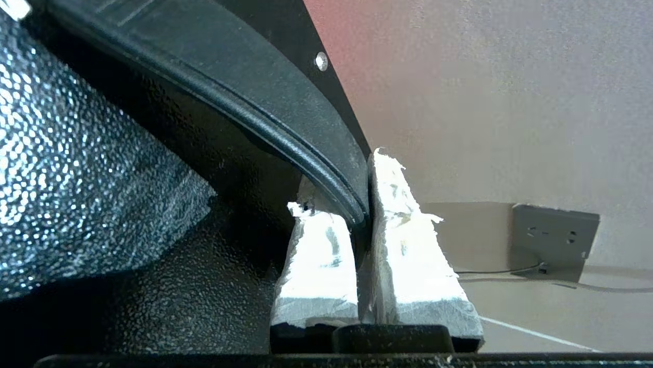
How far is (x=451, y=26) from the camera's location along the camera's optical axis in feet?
1.046

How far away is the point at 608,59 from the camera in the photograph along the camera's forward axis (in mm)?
288

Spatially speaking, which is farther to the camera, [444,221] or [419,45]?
[444,221]

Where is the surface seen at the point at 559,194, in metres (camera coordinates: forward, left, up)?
(0.408, -0.285, -0.013)

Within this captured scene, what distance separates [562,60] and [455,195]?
0.219 metres

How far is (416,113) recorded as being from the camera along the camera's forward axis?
403 mm

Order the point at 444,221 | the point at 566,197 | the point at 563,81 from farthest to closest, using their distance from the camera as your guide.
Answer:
1. the point at 444,221
2. the point at 566,197
3. the point at 563,81

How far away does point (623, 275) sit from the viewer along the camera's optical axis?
0.453 meters

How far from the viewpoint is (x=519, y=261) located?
1.738 ft

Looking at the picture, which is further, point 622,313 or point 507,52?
point 622,313

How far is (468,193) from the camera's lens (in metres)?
0.466

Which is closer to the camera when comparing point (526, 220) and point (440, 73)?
point (440, 73)

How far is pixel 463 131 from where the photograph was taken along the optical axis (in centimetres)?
39.8

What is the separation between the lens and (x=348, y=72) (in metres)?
0.396

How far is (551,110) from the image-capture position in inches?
13.40

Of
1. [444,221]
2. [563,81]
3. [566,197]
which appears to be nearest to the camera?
[563,81]

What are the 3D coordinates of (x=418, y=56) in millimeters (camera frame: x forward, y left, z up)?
(351, -96, 133)

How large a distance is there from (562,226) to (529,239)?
0.051 m

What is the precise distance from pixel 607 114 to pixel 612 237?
0.616ft

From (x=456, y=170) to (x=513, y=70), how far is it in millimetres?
150

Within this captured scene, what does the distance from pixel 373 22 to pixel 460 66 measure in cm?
9.9

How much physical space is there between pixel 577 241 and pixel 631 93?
0.743 feet

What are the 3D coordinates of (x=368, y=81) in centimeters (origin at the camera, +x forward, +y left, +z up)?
(39.6, -4.9, 12.1)
